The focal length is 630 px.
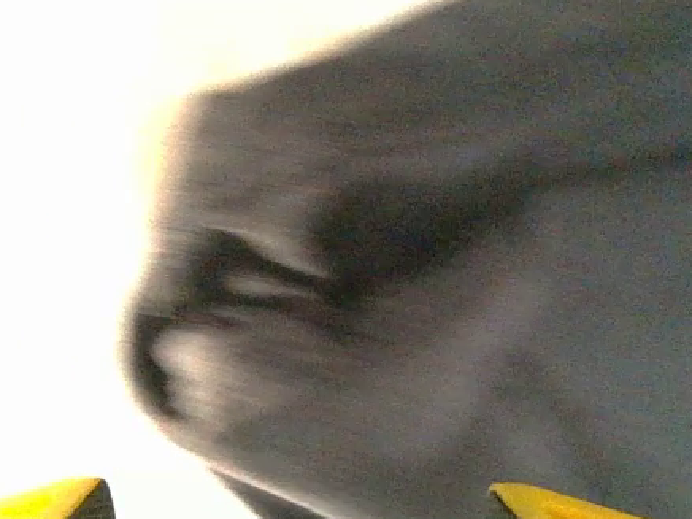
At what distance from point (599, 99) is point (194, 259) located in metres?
0.09

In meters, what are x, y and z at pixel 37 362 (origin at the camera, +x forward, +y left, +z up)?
(0.130, 0.068, -0.023)

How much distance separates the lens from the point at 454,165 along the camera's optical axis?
12.9 cm

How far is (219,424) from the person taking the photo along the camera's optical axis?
134 mm

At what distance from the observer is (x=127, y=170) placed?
0.399 feet

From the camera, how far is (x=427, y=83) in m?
0.13

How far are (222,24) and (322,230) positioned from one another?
4.4 centimetres

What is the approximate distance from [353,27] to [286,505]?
0.345 feet

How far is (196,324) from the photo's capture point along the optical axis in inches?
5.16

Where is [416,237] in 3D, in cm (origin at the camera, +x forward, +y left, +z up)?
(13.3, -1.5, 0.5)

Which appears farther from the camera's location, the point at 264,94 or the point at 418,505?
the point at 418,505

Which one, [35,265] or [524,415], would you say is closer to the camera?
[35,265]

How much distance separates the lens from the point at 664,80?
0.442 ft

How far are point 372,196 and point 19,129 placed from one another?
7.0cm

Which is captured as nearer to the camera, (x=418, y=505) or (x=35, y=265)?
(x=35, y=265)

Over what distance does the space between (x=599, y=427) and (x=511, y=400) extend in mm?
25

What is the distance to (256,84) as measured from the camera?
0.397ft

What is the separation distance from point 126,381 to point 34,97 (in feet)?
0.20

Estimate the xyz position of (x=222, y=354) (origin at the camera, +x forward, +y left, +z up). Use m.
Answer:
(0.132, 0.027, -0.021)

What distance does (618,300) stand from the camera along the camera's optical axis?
0.15 meters

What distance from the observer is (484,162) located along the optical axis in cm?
13.1
